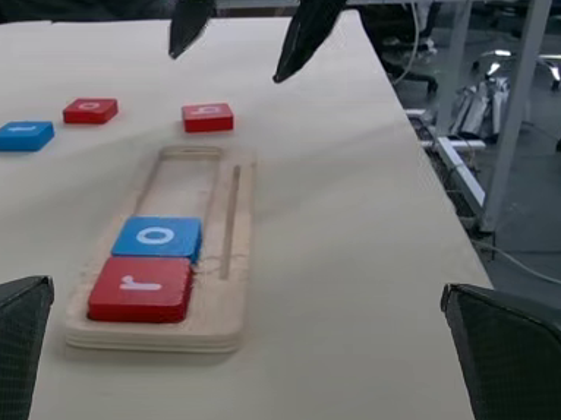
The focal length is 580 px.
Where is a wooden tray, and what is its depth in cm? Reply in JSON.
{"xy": [192, 180], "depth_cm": 28.9}
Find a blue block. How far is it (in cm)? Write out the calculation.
Location: (163, 237)
Edges: (120, 233), (201, 241)
Size in pixels = √((201 − 120)² + (241 − 233)²) = 81 px
True size ≈ 3.2 cm
Depth = focal length × true size ÷ size in pixels = 580 × 3.2 ÷ 81 = 22.9 cm
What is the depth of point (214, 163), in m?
0.307
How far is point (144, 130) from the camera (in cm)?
36.8
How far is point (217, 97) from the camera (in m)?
0.416
